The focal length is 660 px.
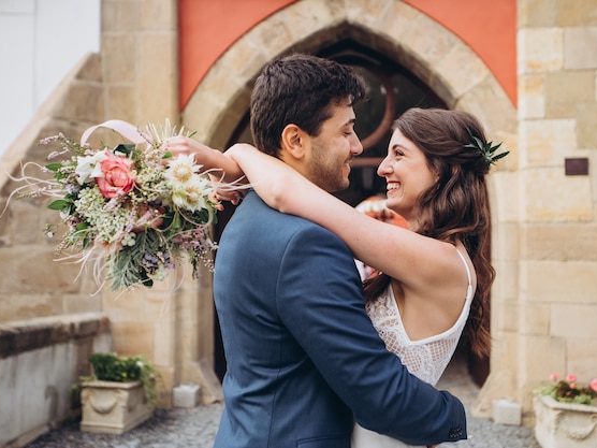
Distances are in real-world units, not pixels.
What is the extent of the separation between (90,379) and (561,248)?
145 inches

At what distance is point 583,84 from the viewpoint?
5.07 meters

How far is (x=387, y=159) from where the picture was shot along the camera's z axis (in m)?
1.87

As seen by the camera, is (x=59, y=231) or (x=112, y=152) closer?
(x=112, y=152)

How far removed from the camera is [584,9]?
5.11 meters

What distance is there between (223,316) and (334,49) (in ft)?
16.9

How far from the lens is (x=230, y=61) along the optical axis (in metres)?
5.74

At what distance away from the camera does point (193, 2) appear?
579cm

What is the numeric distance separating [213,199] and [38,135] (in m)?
4.23

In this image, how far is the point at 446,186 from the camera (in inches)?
70.8

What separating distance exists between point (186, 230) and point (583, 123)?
424cm

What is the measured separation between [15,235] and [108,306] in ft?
3.17

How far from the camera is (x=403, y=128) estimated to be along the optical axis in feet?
6.07

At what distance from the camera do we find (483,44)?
547cm

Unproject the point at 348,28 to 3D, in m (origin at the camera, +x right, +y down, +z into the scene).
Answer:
(0.44, -1.71, 5.79)

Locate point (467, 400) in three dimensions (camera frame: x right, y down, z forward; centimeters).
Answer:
(151, 157, 590)

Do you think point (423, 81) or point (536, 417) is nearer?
point (536, 417)

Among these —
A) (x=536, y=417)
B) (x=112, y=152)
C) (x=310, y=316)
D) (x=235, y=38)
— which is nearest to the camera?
(x=310, y=316)

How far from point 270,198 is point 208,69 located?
15.0 feet

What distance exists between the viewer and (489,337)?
6.19 ft

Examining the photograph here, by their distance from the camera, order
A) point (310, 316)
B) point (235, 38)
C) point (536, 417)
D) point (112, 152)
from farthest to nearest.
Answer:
point (235, 38) → point (536, 417) → point (112, 152) → point (310, 316)

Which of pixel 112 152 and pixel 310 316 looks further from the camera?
pixel 112 152

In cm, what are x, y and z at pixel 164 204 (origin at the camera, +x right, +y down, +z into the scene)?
(-33, -5, 164)
